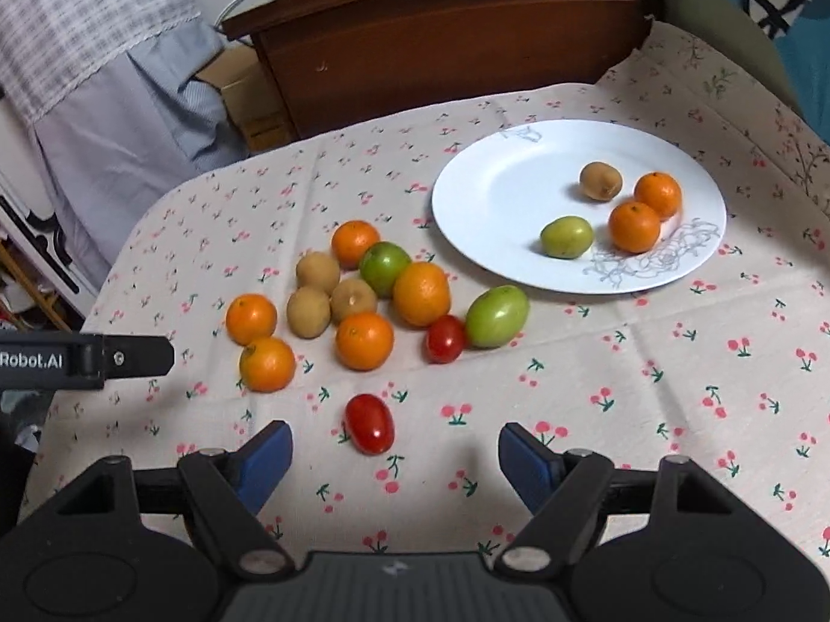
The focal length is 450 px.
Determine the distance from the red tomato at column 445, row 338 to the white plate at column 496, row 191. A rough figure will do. 14 centimetres
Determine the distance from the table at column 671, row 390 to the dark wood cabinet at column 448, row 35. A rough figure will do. 41 centimetres
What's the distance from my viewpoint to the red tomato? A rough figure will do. 22 centimetres
